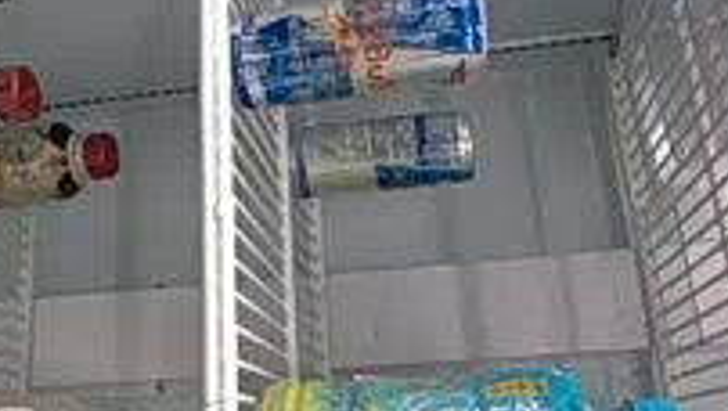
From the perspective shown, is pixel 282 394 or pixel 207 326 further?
pixel 282 394

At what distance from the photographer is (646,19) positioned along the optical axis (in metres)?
0.625

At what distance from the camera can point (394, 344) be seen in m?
0.676

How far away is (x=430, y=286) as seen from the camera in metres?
0.689

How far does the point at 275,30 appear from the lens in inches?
15.98

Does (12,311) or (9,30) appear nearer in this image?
(9,30)

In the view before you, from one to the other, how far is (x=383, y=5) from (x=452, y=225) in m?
0.342

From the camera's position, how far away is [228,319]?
356mm

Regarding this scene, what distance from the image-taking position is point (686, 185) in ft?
1.805

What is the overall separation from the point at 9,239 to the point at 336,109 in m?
0.337

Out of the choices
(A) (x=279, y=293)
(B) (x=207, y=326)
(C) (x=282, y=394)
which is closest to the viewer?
(B) (x=207, y=326)

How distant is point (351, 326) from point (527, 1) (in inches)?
12.15

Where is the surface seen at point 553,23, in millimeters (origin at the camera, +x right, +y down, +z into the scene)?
(160, -156, 690)

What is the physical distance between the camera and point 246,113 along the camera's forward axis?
463 millimetres

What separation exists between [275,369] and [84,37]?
1.120 ft

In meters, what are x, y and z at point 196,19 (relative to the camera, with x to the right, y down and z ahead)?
(-0.138, -0.152, 0.632)

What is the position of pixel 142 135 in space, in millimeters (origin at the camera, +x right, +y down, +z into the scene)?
(-219, -69, 754)

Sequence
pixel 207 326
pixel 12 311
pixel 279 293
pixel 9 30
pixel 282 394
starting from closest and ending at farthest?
pixel 207 326, pixel 282 394, pixel 279 293, pixel 9 30, pixel 12 311

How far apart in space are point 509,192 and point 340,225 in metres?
0.155

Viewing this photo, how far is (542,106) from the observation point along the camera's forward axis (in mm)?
743

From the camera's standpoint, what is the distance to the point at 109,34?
64.2cm

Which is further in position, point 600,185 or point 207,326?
point 600,185

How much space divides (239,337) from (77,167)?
254 millimetres
